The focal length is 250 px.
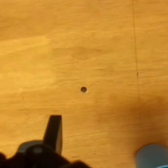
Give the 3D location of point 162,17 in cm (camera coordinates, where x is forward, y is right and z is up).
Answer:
(34.9, 10.6, 9.0)

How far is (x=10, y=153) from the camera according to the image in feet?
1.320

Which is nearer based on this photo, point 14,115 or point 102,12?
point 102,12

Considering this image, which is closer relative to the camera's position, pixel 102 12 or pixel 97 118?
pixel 102 12

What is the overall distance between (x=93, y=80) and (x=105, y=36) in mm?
65

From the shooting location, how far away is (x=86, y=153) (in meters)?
0.397

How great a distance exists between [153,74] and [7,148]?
252 millimetres

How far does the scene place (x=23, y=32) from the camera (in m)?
0.360

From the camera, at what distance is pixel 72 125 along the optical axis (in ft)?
1.271

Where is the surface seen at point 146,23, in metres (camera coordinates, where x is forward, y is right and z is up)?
(0.351, 0.086, 0.083)

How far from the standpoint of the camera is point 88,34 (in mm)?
357

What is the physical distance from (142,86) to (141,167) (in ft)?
0.376

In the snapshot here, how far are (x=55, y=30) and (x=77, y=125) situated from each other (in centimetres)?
14.4

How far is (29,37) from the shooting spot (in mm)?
362

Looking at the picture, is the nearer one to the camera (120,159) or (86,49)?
(86,49)

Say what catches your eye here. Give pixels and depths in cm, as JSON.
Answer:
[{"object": "cup", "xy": [155, 159], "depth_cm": 33.4}]

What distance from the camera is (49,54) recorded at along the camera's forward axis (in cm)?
36.5

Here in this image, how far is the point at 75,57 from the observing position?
365 mm
